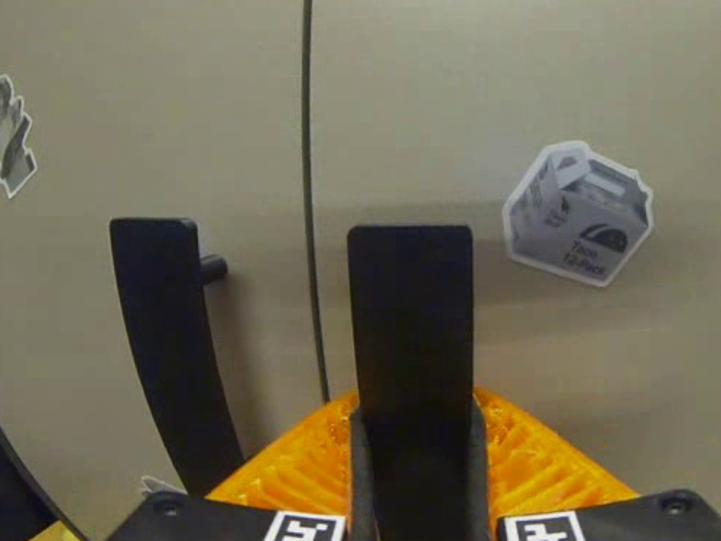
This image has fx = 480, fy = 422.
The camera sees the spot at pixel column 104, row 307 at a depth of 0.177 metres.
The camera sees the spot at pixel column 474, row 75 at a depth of 0.125 metres.
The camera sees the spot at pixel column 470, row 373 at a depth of 0.114 metres.
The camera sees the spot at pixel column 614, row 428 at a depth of 0.147 metres.
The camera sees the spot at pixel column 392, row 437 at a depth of 0.120 metres.
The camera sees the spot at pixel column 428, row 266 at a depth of 0.107 metres.
